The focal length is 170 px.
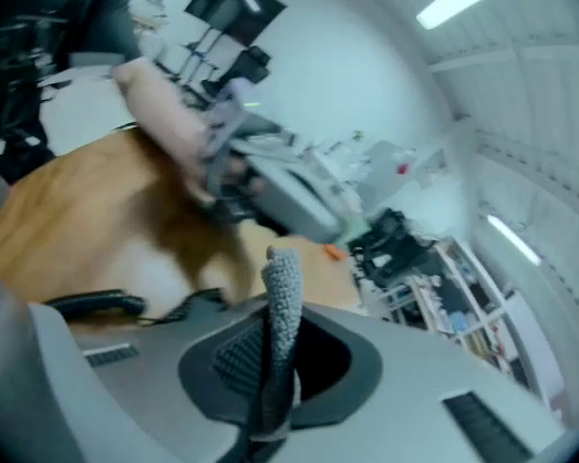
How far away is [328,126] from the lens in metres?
2.127

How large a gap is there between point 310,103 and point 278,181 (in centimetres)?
257.7

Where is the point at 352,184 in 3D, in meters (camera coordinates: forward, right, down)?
(1.517, 0.615, -0.449)

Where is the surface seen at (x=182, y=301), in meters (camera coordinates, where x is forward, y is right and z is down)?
(0.139, -0.102, 0.070)

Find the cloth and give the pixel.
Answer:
(285,298)

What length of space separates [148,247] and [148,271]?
2.5 cm

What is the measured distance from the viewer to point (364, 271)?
74.41 inches

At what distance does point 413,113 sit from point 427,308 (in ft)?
9.322

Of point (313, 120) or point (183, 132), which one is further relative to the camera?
point (313, 120)

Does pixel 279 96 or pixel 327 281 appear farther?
pixel 279 96

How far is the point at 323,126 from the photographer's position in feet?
7.002

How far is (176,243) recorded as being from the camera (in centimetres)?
16.3

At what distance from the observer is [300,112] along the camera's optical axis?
2063 mm

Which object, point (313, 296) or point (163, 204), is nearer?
point (163, 204)

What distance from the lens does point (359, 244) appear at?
84.89 inches

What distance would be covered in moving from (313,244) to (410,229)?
163.2cm

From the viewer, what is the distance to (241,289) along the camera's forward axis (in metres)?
0.199

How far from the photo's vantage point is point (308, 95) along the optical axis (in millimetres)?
1914
